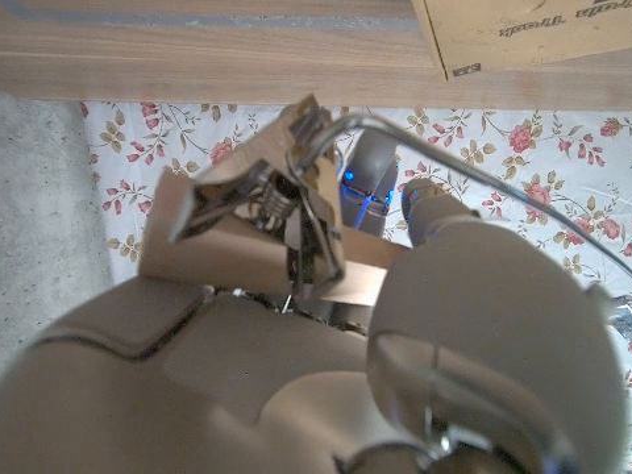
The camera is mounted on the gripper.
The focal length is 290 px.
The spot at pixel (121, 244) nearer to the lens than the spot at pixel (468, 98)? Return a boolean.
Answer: False
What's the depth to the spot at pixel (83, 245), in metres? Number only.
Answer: 0.658
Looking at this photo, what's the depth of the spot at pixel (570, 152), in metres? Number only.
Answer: 0.588
